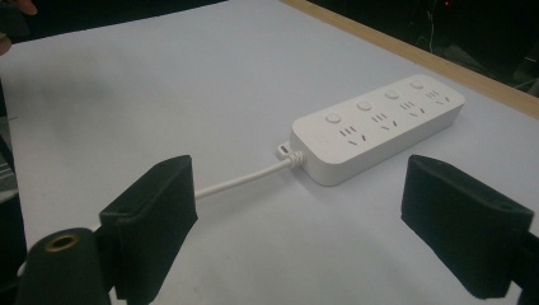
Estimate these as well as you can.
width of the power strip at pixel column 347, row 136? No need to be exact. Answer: 7 cm.
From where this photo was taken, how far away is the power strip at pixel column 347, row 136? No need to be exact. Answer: 26 cm.
